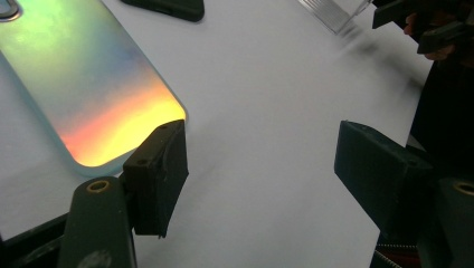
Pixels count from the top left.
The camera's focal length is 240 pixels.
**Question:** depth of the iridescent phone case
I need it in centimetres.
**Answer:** 15.6 cm

